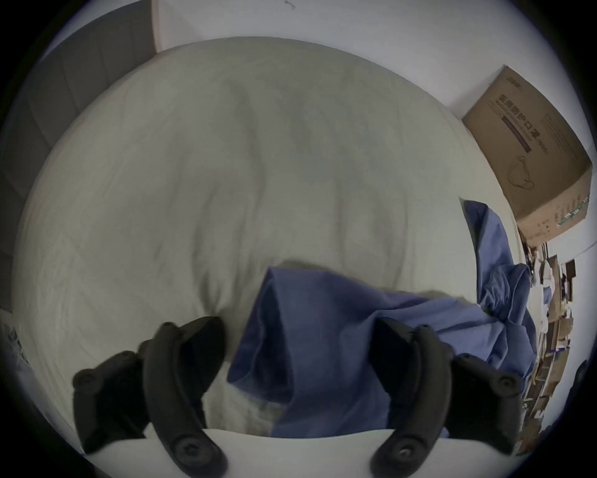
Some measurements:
**Which would the camera see as farther away: the spot at pixel (x=279, y=117) or the spot at pixel (x=285, y=183)?**
The spot at pixel (x=279, y=117)

**Depth estimate for the spot at pixel (x=410, y=320), please. Report lengths in centimetres.**
10 cm

**How far would I have to move to get from the spot at pixel (x=385, y=208) to the spot at pixel (x=285, y=183) in a straight line? Report lengths in centimetres.**
8 cm

**How far does the spot at pixel (x=385, y=208) lie from the point of view of this shot? Report lengths in centimetres.**
13 cm

**Report the depth value at the spot at pixel (x=276, y=150). Report lengths in centimetres.**
13 cm

